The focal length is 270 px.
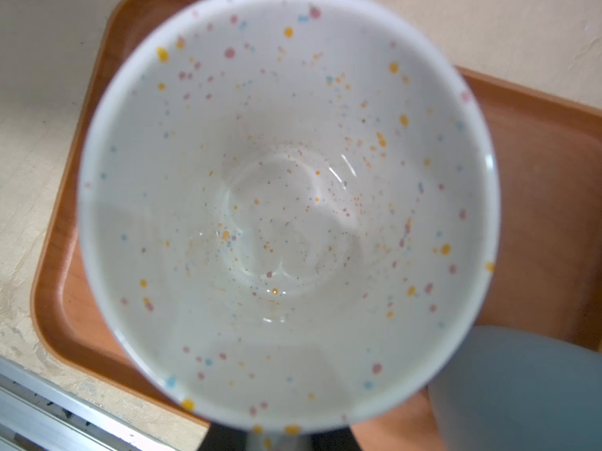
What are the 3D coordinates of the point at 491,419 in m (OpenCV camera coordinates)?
(0.067, 0.065, 0.103)

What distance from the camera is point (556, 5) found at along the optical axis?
16.0 cm

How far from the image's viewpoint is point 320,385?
0.064 meters

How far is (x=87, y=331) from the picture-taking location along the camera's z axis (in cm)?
16.1

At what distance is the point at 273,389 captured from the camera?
0.206 ft

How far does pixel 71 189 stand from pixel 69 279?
55mm

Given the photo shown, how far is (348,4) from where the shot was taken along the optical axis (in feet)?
0.188

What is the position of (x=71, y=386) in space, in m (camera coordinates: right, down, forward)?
(-0.154, 0.101, 0.167)

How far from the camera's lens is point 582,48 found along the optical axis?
16.1 cm

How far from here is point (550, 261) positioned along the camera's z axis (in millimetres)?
160

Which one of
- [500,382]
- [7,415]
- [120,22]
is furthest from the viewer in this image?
[7,415]

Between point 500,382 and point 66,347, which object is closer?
point 500,382

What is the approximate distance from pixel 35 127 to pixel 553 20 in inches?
12.61

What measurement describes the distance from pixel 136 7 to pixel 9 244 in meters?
0.167

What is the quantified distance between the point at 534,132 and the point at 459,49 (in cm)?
6.0

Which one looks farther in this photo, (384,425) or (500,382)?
(384,425)

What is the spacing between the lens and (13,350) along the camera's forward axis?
0.165m

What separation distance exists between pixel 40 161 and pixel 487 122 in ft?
0.909

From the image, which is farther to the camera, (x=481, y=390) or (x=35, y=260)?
(x=35, y=260)

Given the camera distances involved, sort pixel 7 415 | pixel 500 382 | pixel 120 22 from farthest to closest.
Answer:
pixel 7 415 → pixel 120 22 → pixel 500 382

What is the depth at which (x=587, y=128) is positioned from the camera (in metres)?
0.154

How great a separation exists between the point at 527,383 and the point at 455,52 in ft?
0.515

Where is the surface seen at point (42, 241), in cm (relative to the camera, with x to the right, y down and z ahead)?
(-17.3, 1.0, 16.3)
